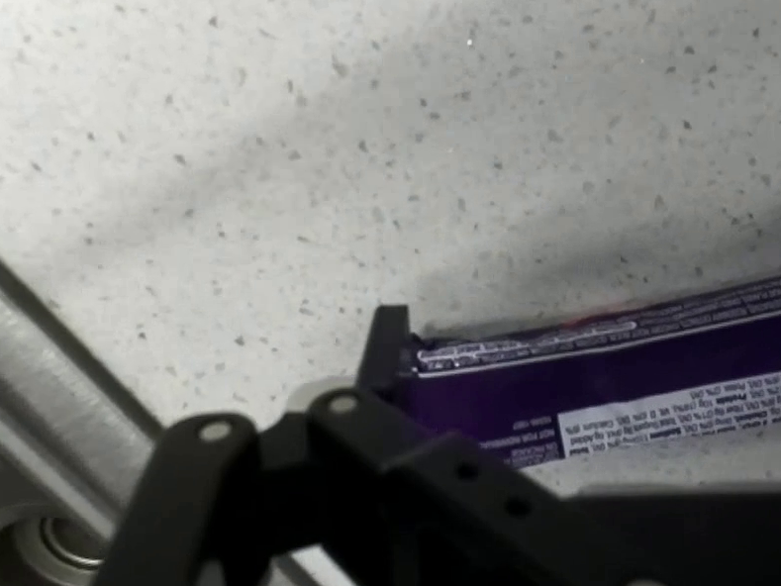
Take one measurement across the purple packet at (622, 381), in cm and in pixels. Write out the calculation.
Physical span: about 3.7 cm
Endpoints: (609, 313), (636, 445)
Apparent span = sqrt((636 - 609)^2 + (445 - 313)^2) = 135 px
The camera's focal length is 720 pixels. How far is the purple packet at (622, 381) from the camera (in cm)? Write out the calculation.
Depth = focal length * physical span / apparent span = 720 * 3.7 / 135 = 19.7 cm
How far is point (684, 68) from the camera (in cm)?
17.9
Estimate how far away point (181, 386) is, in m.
0.21
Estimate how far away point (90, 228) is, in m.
0.19
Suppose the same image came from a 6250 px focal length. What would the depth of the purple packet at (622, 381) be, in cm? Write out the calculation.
Depth = focal length * physical span / apparent span = 6250 * 3.7 / 135 = 171.3 cm
